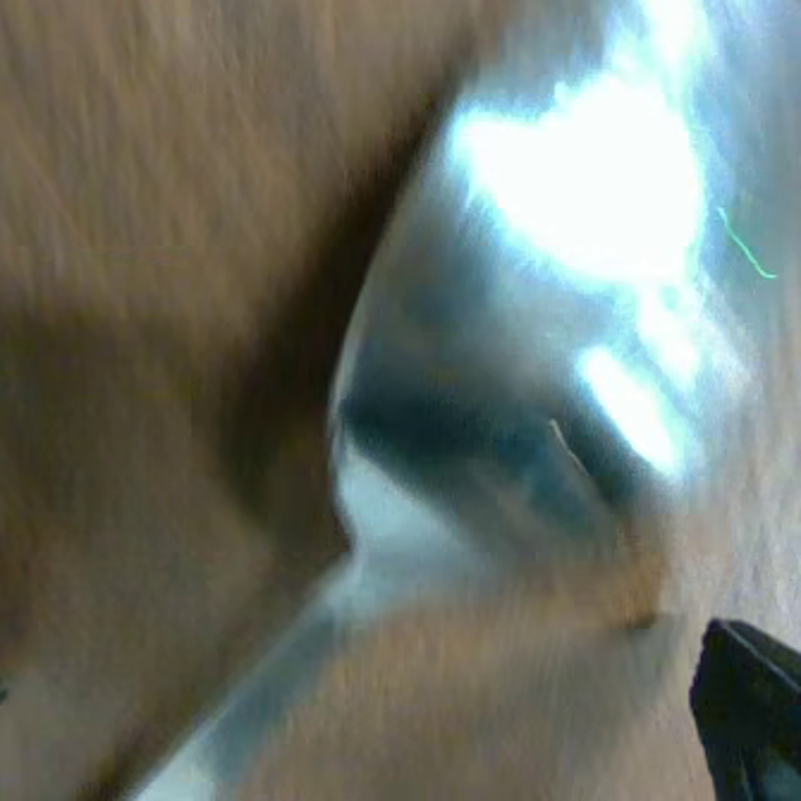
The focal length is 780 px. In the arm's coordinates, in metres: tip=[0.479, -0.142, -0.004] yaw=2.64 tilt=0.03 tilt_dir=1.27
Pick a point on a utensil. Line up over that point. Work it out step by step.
Utensil: pixel (587, 264)
Going straight down, the gripper lands at: (335, 619)
Gap right in the image ≈ 0.026 m
Gap up in the image ≈ 0.048 m
Image right, in the arm's axes = (cos(yaw), sin(yaw)) = (cos(2.64), sin(2.64)) = (-0.877, 0.481)
Image up, in the arm's axes = (-sin(yaw), cos(yaw)) = (-0.481, -0.877)
Move = gap right · image right + gap up · image up = 0.026 · (-0.877, 0.481) + 0.048 · (-0.481, -0.877) = (-0.046, -0.030) m
Target = tip + move = (0.479, -0.142) + (-0.046, -0.030) = (0.433, -0.172) m
Length of the move = √((-0.046)² + (-0.030)²) = 0.055 m
Already lined up (within 0.02 m)? 0.055 ≥ 0.02, so no
